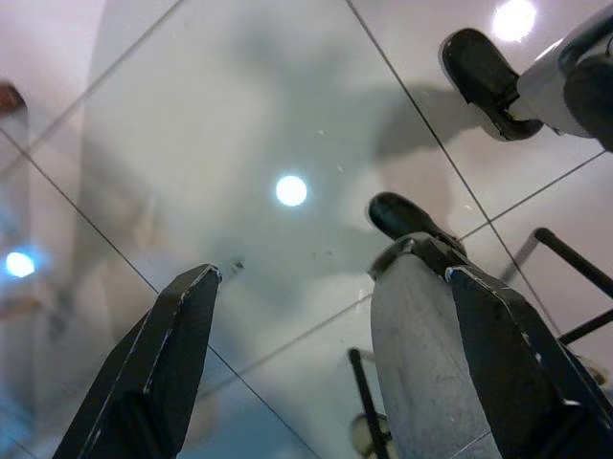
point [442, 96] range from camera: 23.3 inches
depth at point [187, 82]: 24.0 inches
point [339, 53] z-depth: 22.9 inches
